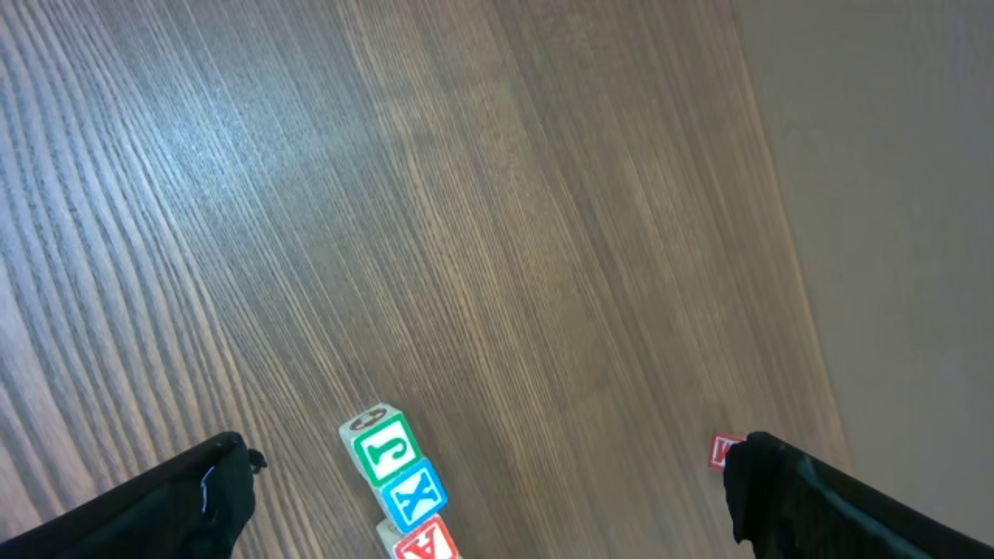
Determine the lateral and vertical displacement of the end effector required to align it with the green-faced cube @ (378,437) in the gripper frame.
Left: 6.1 cm, down: 11.3 cm.
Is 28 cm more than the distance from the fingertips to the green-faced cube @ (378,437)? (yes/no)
Yes.
